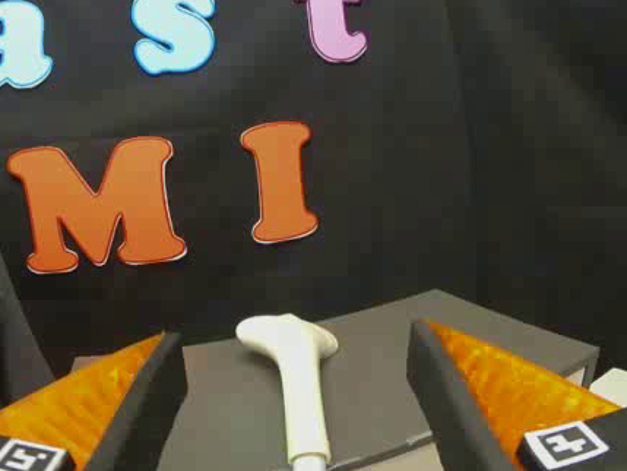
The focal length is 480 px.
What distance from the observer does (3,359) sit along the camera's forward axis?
1.279 feet

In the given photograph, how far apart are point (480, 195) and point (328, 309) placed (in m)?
0.587

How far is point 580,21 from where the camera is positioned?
94.5 centimetres

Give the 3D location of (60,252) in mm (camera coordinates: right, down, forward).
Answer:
(-597, 70, 1038)

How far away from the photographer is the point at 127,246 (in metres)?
1.093

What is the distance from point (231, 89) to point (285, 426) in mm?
947

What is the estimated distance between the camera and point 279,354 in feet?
1.691

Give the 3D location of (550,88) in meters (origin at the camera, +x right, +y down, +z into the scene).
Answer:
(0.626, -0.408, 1.086)

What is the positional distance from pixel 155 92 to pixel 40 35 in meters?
0.342

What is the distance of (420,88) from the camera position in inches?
50.81

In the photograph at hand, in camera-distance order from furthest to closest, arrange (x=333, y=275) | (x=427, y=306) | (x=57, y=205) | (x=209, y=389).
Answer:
(x=333, y=275)
(x=57, y=205)
(x=427, y=306)
(x=209, y=389)

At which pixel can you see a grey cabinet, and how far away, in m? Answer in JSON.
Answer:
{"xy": [364, 460], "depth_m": 0.363}

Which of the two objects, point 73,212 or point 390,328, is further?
point 73,212

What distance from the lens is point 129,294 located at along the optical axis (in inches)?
43.86

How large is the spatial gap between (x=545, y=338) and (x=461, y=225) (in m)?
0.954

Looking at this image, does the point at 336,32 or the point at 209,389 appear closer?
the point at 209,389

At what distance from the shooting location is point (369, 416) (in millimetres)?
426

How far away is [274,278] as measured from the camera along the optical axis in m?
1.235
